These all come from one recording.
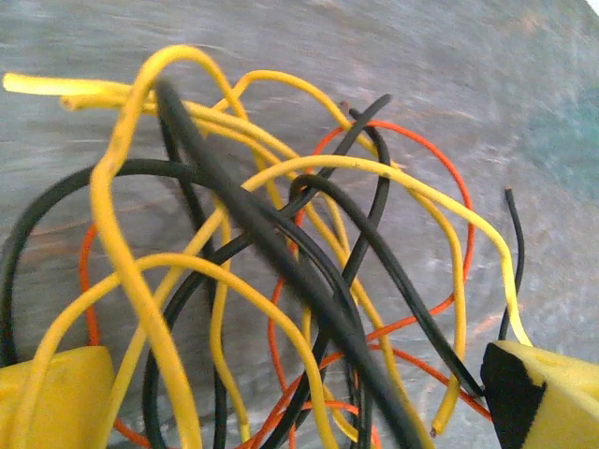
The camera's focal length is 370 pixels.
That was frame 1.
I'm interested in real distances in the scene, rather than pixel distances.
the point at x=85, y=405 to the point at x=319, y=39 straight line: 133 millimeters.
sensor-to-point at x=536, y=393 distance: 72 millimeters.
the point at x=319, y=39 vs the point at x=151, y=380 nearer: The point at x=151, y=380.
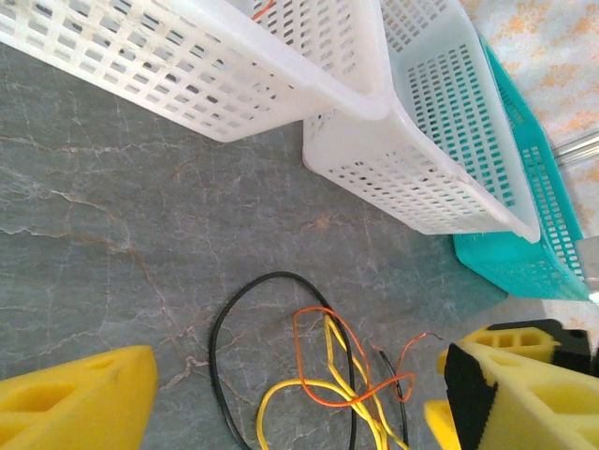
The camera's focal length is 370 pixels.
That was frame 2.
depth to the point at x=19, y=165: 161 millimeters.
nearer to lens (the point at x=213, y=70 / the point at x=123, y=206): The point at x=213, y=70.
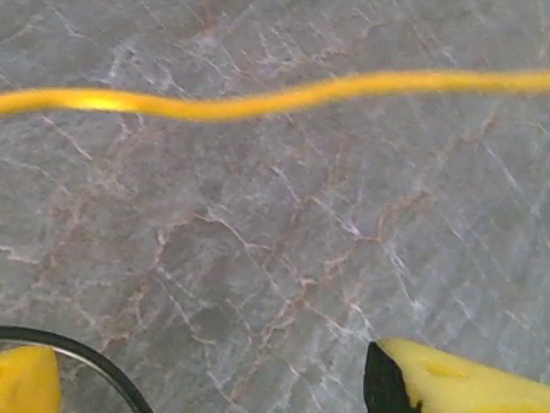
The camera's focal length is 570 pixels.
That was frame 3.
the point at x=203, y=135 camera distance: 151 millimeters.
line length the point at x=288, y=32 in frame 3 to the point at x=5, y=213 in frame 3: 105 millimeters.
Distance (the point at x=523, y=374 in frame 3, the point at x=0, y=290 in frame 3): 171 millimeters.
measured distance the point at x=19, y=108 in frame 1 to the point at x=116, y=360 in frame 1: 67 millimeters.
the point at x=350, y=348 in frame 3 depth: 164 millimeters.
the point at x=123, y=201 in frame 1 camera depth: 99 millimeters.
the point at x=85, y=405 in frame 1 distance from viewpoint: 80 millimeters.
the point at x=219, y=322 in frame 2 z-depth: 198 millimeters.
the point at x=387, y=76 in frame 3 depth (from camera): 202 millimeters.
